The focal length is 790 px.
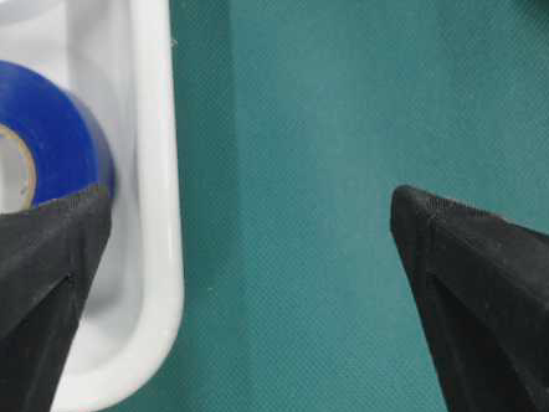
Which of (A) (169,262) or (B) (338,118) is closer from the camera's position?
(A) (169,262)

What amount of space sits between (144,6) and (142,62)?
0.61 inches

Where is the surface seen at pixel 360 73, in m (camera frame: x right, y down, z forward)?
(0.027, -0.041, 0.248)

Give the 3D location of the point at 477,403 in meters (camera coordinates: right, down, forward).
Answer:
(0.032, 0.031, 0.128)

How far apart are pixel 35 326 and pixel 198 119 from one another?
0.125 m

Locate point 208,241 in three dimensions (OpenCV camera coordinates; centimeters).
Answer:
(-2.1, 1.1, 24.7)

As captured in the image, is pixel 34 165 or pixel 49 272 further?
pixel 34 165

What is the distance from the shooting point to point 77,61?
0.253 m

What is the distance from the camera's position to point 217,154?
249 mm

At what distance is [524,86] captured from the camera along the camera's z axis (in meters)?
0.244

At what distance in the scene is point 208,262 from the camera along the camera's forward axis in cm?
24.7

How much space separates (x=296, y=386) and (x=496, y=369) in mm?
120

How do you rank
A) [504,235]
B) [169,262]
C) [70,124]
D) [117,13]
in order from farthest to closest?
[117,13]
[70,124]
[169,262]
[504,235]

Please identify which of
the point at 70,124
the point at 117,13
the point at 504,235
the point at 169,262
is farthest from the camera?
the point at 117,13

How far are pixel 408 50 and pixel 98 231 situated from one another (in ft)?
0.425

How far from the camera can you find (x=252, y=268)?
0.246 m

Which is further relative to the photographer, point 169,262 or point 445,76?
point 445,76

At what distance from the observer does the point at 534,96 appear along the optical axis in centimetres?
24.4

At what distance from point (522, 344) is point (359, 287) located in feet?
0.454

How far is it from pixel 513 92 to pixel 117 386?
0.477ft

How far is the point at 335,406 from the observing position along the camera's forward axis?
24.1cm

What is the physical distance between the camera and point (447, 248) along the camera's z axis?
13.3cm

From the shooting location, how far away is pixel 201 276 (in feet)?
0.809
